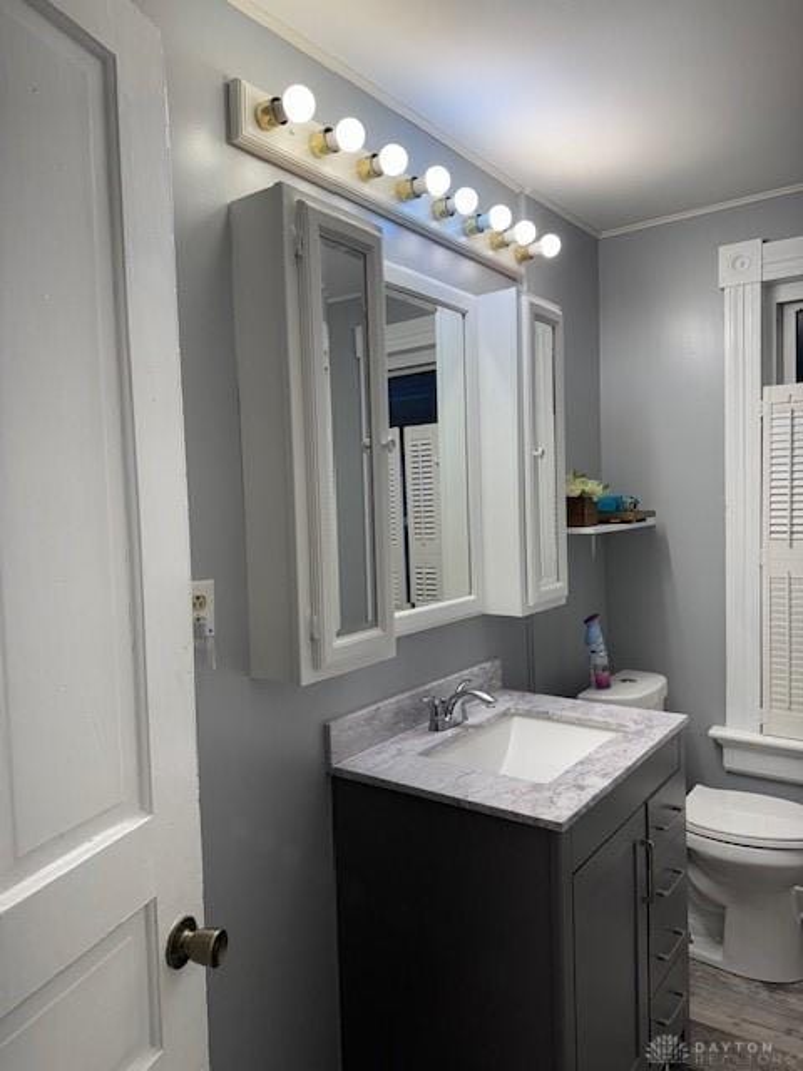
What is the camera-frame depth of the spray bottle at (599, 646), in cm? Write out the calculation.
Opposite edges: (591, 613), (602, 689)
Physical size across the view ≈ 25.0 cm
Size in the image = sqrt((602 - 591)^2 + (689 - 613)^2) = 77 px
Focal length ≈ 780 px
Depth = focal length * physical size / size in the image = 780 * 25.0 / 77 = 253.2 cm
